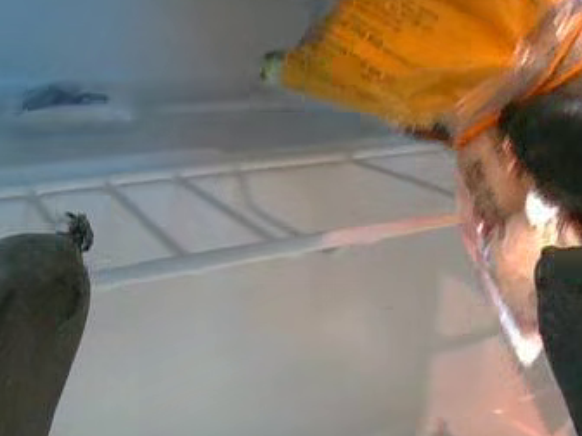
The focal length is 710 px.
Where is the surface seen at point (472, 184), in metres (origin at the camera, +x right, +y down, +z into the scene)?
(0.047, -0.009, 0.184)

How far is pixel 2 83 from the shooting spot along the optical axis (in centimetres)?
37.2

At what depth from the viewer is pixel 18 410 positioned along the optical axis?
0.246 ft

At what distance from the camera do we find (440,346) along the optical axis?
383 millimetres

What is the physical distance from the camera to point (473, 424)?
395mm

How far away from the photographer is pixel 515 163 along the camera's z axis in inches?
6.75

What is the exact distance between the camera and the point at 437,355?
38.3cm

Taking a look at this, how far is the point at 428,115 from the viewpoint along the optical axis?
0.174m

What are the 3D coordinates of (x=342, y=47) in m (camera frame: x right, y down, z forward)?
(0.013, -0.044, 0.179)

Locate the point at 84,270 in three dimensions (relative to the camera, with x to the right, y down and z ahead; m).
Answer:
(-0.030, 0.008, 0.099)

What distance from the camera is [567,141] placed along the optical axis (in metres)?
0.159

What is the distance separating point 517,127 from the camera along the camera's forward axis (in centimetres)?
16.7

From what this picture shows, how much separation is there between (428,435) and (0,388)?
0.342 meters
